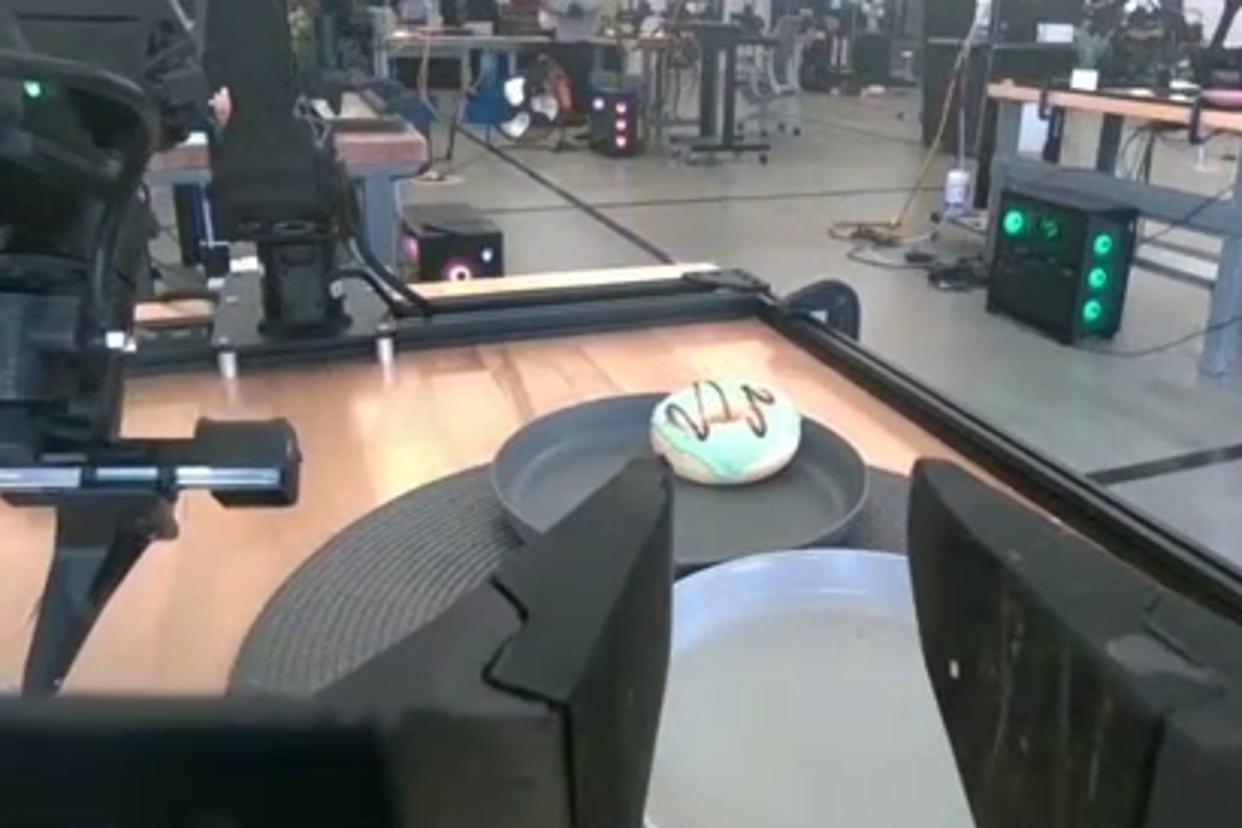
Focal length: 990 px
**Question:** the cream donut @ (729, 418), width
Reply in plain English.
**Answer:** roughly 80 mm

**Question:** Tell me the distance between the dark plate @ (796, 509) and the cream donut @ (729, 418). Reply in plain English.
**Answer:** 65 mm

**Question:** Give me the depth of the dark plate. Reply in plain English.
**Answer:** 502 mm.

